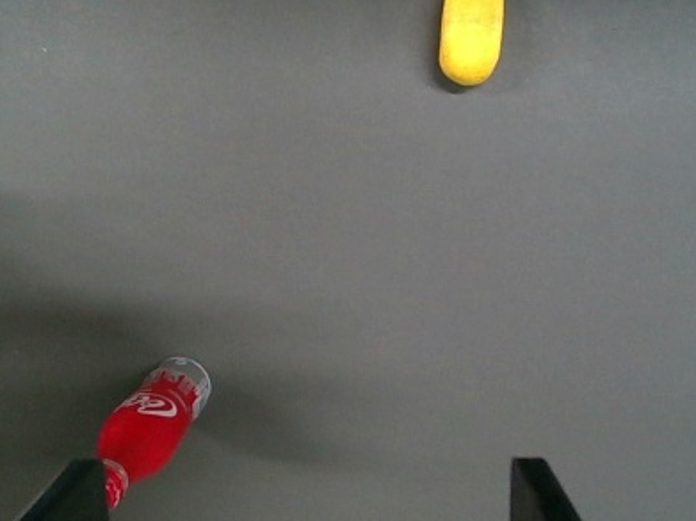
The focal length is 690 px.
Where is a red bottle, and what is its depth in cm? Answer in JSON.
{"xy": [145, 431], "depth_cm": 47.1}
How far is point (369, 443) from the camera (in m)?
0.599
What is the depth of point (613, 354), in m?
0.582
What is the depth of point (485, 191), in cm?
56.4
